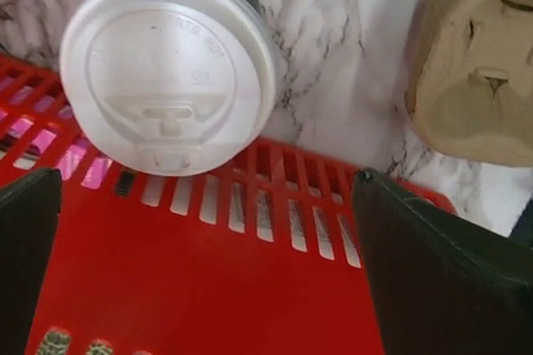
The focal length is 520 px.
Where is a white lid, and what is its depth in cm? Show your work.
Position in the image: (169, 74)
Opposite edges: (76, 117), (263, 24)
Apparent size = √((263 − 76)² + (117 − 24)²) = 209 px
Physical size ≈ 8.6 cm
Depth = focal length × physical size / apparent size = 520 × 8.6 / 209 = 21.4 cm
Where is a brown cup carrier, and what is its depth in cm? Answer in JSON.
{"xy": [529, 65], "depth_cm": 28.4}
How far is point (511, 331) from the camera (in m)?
0.067
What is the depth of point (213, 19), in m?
0.187
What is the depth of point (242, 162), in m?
0.312
